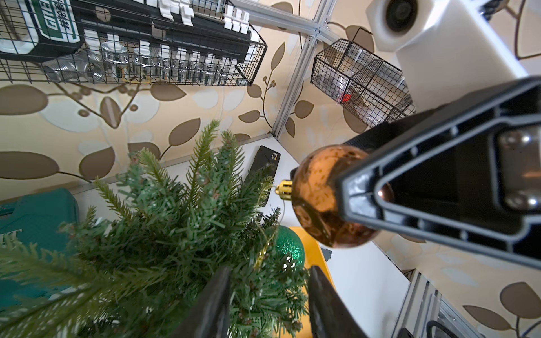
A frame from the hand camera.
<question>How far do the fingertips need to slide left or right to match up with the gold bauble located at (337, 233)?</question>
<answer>right by 0.03 m</answer>
